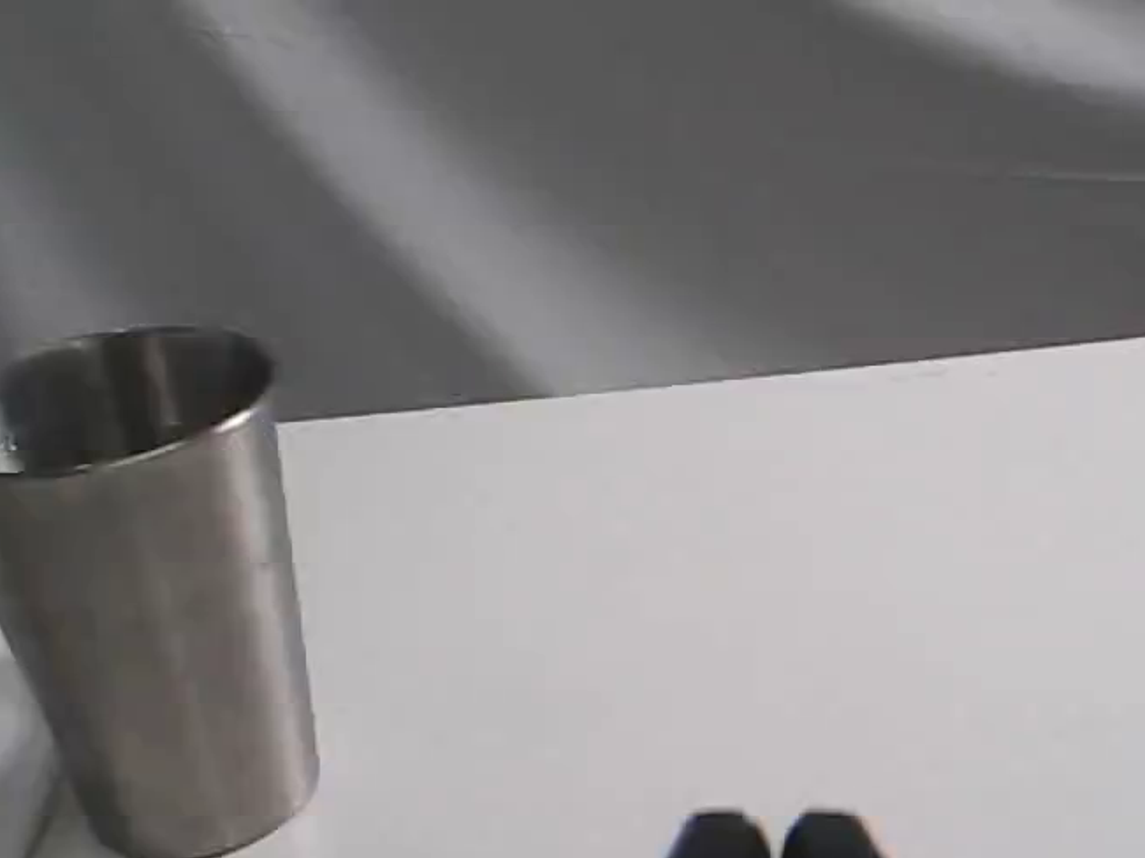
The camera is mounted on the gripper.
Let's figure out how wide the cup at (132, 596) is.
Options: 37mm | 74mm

74mm

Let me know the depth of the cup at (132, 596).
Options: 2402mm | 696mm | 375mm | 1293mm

375mm

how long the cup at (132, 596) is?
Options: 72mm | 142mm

142mm

